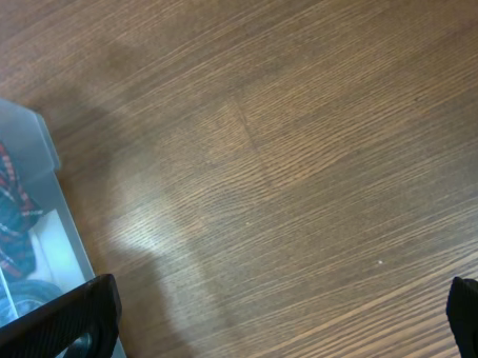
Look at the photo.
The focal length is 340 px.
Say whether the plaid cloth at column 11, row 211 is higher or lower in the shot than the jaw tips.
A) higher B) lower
A) higher
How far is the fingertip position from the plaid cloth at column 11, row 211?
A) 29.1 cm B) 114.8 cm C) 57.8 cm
A) 29.1 cm
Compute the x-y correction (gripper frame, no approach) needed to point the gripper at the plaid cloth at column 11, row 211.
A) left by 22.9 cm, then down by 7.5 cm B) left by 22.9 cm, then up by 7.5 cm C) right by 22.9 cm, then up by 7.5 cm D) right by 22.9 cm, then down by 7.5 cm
A) left by 22.9 cm, then down by 7.5 cm
